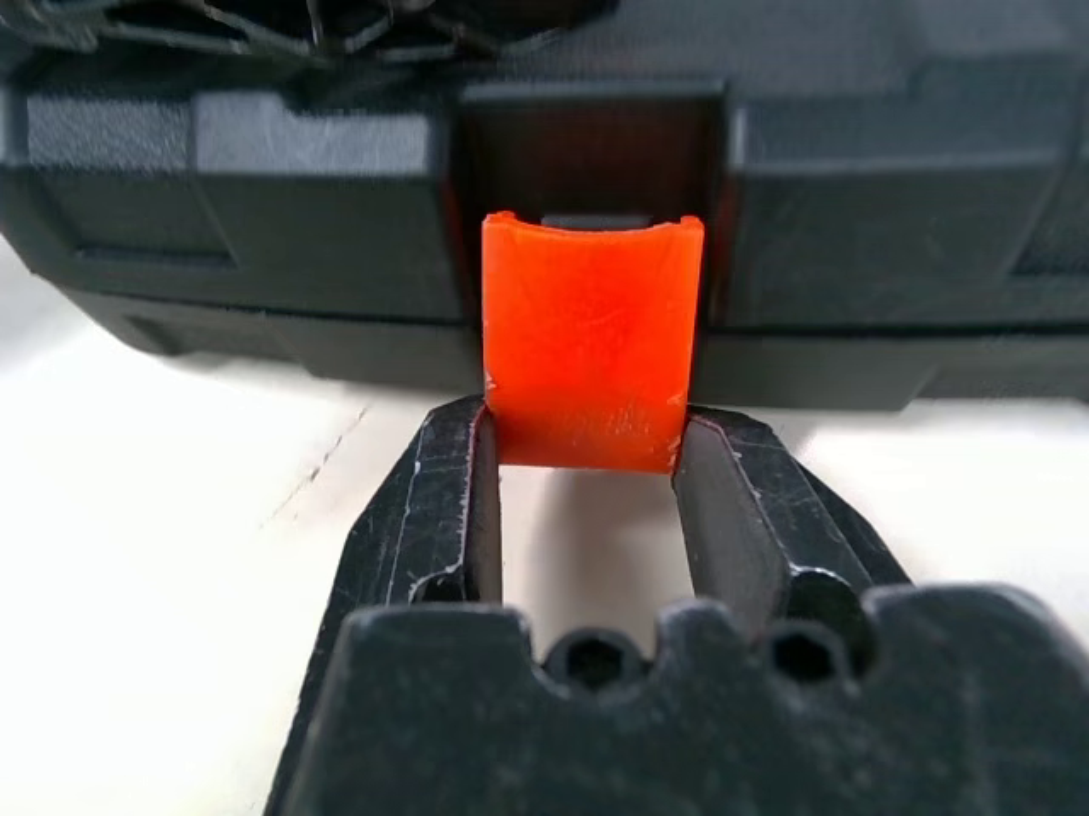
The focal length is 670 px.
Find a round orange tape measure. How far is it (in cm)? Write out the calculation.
Location: (587, 310)
Edges: (484, 339), (691, 345)
Apparent size = sqrt((691 - 484)^2 + (345 - 339)^2) = 207 px
True size: about 2.8 cm
Depth = focal length * true size / apparent size = 670 * 2.8 / 207 = 9.1 cm
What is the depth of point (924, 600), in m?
0.058
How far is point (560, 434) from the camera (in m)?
0.100
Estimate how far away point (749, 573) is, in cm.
7.0
